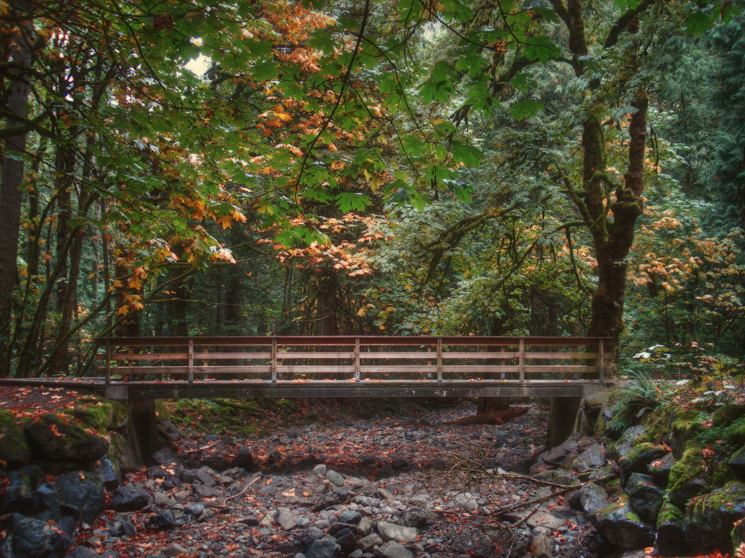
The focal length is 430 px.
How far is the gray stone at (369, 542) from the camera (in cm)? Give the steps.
Endpoints: (359, 548), (376, 533)
True size ≈ 27.5 cm
Size in pixels = √((376 − 359)² + (548 − 533)²) = 23 px
Distance = focal length × true size / size in pixels = 430 × 27.5 / 23 = 514.1 cm
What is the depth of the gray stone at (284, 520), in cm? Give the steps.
Endpoints: (286, 508), (286, 530)
True size ≈ 31.4 cm
Size in pixels = 530 − 508 = 22 px
Distance = focal length × true size / size in pixels = 430 × 31.4 / 22 = 613.7 cm
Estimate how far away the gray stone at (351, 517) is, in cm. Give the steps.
Endpoints: (339, 515), (360, 519)
True size ≈ 28.5 cm
Size in pixels = √((360 − 339)² + (519 − 515)²) = 21 px
Distance = focal length × true size / size in pixels = 430 × 28.5 / 21 = 583.6 cm
